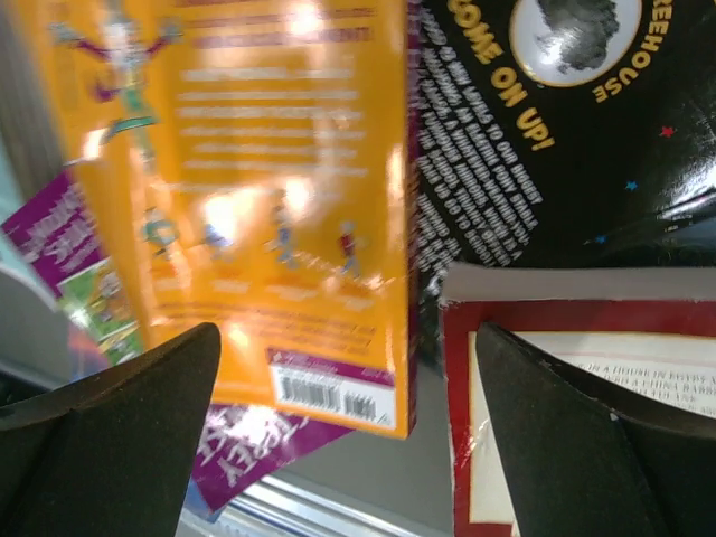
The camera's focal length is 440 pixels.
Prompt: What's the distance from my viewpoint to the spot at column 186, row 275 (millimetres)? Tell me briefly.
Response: The estimated depth of the spot at column 186, row 275 from the camera is 189 mm.

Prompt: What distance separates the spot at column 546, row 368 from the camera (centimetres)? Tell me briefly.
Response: From the viewpoint of this photo, the spot at column 546, row 368 is 10.2 cm away.

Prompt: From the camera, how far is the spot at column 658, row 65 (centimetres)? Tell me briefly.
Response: In this image, the depth of the spot at column 658, row 65 is roughly 10.8 cm.

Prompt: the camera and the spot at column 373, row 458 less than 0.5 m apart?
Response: Yes

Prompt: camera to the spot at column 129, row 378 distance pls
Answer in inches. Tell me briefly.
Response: The distance between the lens and the spot at column 129, row 378 is 3.7 in.

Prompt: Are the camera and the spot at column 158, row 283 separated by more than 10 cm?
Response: Yes

